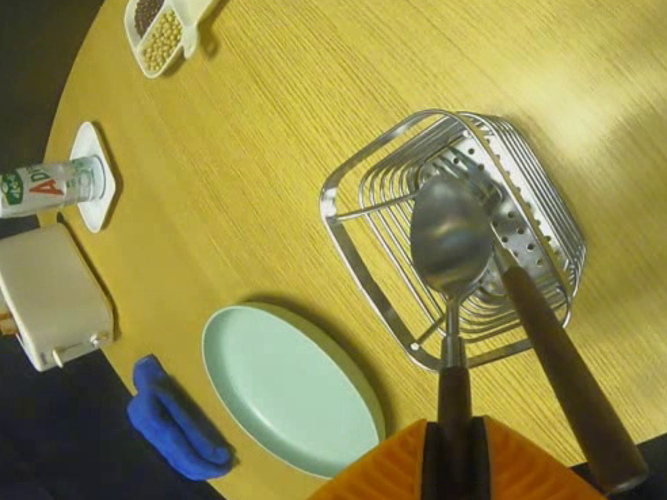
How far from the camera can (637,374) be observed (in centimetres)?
19.8

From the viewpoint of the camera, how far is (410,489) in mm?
95

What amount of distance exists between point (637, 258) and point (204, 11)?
408 mm

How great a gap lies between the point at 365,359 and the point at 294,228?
12.5 centimetres

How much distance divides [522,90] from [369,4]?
0.13 m

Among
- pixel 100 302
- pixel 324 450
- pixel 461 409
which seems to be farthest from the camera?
pixel 100 302

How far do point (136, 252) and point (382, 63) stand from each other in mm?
401

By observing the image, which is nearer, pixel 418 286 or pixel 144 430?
pixel 418 286

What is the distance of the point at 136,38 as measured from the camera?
15.77 inches

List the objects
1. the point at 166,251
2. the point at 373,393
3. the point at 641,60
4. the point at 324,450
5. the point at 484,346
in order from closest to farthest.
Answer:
the point at 641,60 < the point at 484,346 < the point at 373,393 < the point at 324,450 < the point at 166,251

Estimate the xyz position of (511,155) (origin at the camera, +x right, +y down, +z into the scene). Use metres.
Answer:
(0.090, -0.057, 0.207)

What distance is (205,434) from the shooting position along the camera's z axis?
1.652ft

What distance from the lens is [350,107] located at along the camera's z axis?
27.5 cm

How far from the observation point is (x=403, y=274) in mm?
273

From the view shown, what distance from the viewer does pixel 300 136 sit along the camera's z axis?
0.31m

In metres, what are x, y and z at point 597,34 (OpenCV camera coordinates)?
(0.127, -0.131, 0.168)

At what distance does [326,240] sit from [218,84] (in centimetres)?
19.1

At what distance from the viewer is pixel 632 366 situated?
0.655 feet

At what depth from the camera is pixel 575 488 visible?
0.265 feet

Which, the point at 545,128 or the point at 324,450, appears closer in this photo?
the point at 545,128

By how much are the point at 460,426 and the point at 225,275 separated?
0.32m

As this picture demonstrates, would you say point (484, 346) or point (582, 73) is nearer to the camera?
point (582, 73)

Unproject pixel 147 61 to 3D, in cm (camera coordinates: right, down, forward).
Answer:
(-21.4, -21.7, 39.0)
